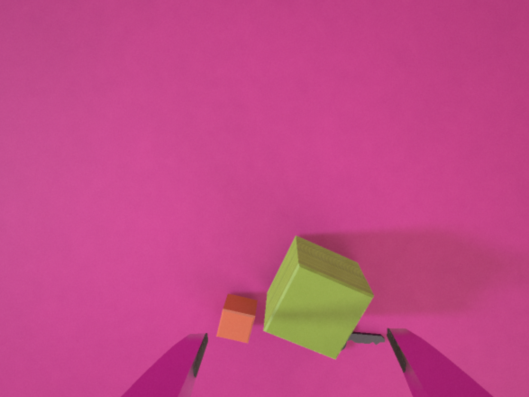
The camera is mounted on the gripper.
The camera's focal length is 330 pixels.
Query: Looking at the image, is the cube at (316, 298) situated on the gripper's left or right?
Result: Right.
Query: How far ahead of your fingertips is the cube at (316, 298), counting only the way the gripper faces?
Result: 1.7 cm.
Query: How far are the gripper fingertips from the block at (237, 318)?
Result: 5.7 cm.
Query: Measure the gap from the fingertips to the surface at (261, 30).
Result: 16.2 cm.
